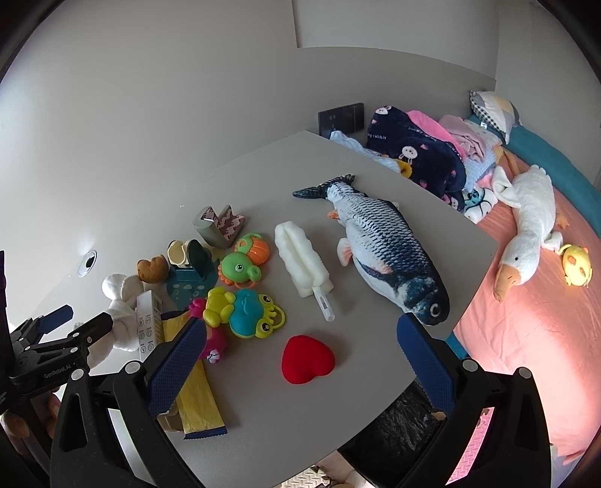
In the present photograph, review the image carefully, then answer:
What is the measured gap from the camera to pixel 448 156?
1.452ft

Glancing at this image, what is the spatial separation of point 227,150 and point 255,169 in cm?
8.9

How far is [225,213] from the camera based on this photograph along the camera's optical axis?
29.7cm

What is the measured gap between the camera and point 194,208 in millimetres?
364

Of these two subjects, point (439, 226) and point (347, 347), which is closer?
point (347, 347)

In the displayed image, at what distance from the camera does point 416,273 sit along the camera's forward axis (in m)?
0.200

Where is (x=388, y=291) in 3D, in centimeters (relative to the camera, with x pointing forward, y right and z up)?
(20.7, 8.4, -3.7)

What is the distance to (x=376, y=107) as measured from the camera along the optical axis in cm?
59.9

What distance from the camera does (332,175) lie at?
383 mm

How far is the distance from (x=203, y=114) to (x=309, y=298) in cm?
38.1

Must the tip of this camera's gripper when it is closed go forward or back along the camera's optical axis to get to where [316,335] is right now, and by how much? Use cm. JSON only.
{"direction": "forward", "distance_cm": 9.1}

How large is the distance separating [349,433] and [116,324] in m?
0.252

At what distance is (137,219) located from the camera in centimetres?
37.1

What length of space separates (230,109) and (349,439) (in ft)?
1.752

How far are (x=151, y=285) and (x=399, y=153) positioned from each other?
0.594 metres

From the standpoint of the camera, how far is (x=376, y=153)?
0.567 meters

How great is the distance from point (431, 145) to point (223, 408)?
0.649m

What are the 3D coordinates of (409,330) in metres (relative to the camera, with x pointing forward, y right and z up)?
(0.093, 0.050, -0.036)

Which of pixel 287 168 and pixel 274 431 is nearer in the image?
pixel 274 431

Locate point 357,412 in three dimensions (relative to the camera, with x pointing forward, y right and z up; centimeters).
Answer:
(16.9, 5.2, -14.6)

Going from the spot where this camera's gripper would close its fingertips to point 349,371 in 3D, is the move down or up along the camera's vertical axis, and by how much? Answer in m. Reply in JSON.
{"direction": "down", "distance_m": 0.076}

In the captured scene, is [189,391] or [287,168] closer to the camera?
[189,391]

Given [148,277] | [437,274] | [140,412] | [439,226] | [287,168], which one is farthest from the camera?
[287,168]

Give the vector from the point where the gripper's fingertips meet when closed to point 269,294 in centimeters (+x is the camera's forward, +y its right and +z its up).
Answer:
(12.4, -3.6, -1.0)

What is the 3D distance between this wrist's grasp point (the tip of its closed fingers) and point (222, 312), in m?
0.107

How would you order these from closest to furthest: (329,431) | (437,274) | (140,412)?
1. (140,412)
2. (329,431)
3. (437,274)

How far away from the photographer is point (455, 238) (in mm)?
277
